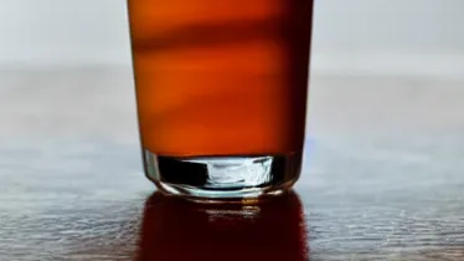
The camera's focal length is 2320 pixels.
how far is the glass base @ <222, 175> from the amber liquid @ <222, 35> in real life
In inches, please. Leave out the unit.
1.6
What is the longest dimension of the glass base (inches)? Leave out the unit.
1.7
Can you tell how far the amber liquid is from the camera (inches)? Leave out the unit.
25.4
